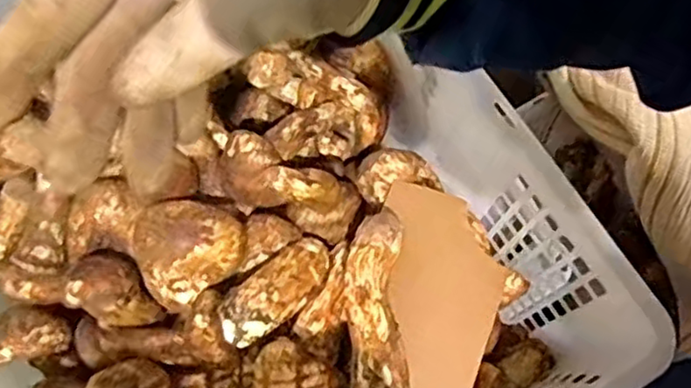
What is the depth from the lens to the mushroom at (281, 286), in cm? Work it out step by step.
Opposite edges: (223, 334), (329, 251)
Actual size across the line of sight ≈ 7.9 cm
Size in the image = √((329 − 223)² + (334 − 251)²) = 135 px
Focal length ≈ 660 px
Depth = focal length × actual size ÷ size in the image = 660 × 7.9 ÷ 135 = 38.6 cm
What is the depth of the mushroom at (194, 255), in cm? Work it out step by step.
Opposite edges: (130, 254), (242, 254)
Actual size across the line of sight ≈ 6.8 cm
Size in the image = 242 − 130 = 112 px
Depth = focal length × actual size ÷ size in the image = 660 × 6.8 ÷ 112 = 40.1 cm
